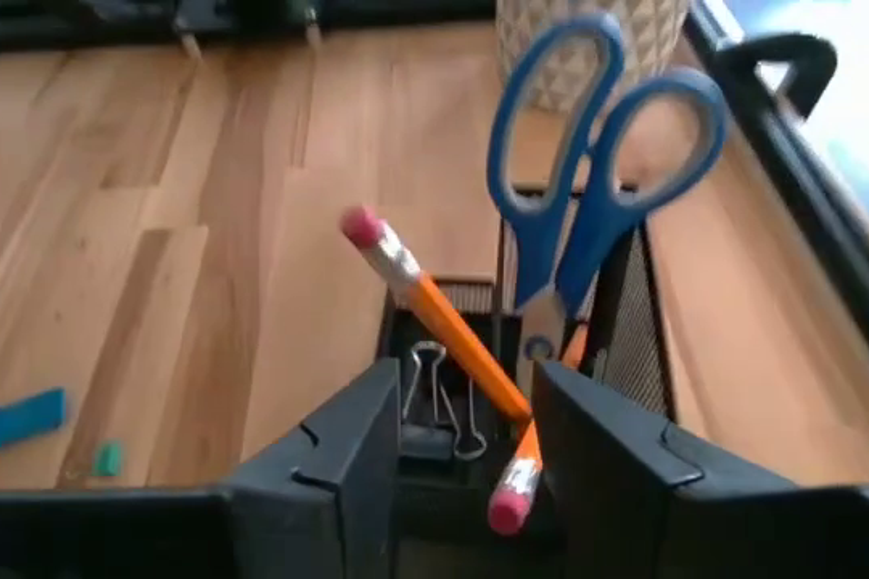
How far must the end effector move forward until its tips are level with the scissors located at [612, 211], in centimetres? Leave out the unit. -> 8.0
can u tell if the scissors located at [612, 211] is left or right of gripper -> right
